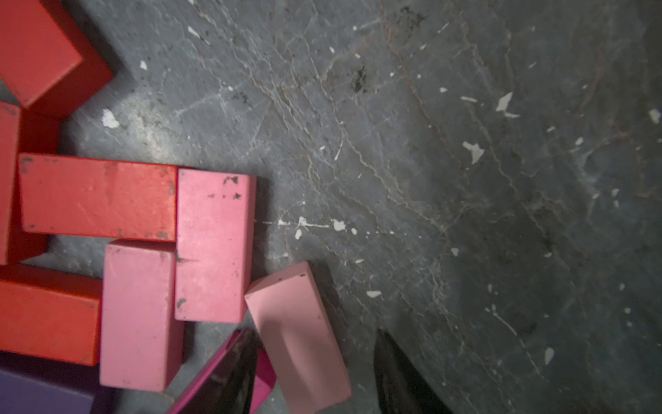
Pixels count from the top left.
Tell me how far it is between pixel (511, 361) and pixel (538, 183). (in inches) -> 3.5 inches
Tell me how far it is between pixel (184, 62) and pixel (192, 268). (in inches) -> 3.4 inches
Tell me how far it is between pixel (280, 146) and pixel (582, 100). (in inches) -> 5.8 inches
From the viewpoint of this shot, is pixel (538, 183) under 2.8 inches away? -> No
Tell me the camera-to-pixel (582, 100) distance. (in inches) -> 4.4 inches
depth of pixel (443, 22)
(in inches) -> 4.2 inches
